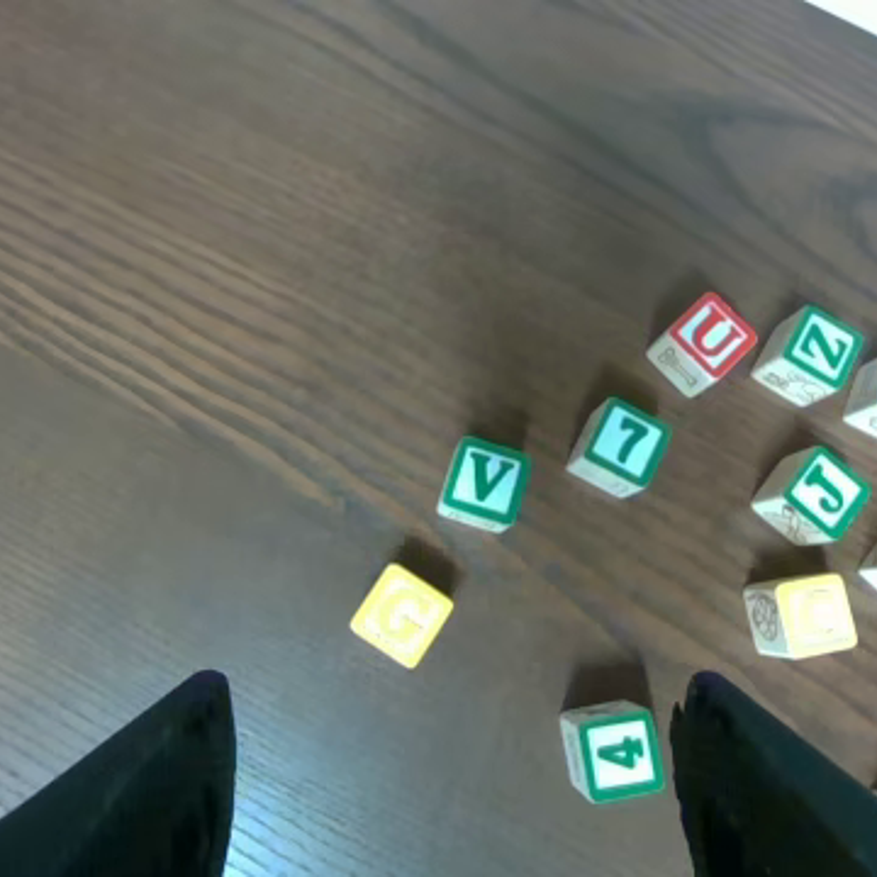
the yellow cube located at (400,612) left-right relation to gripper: Left.
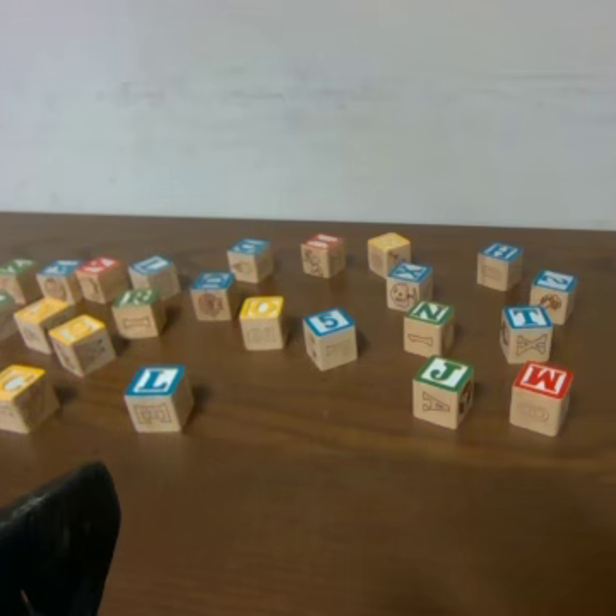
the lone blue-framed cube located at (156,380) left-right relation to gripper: Left.
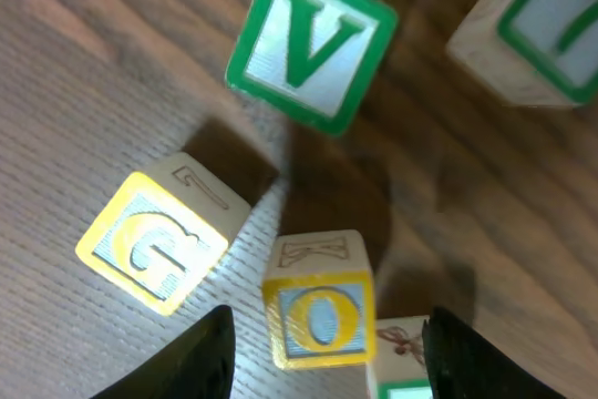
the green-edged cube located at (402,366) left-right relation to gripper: Right.
